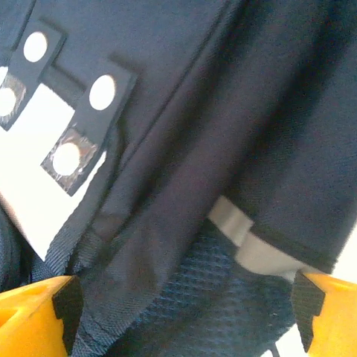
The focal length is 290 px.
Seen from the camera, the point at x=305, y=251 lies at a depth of 9.5 centimeters.
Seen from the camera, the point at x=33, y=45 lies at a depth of 15.4 centimeters.
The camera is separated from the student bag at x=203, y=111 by 11.4 centimeters.
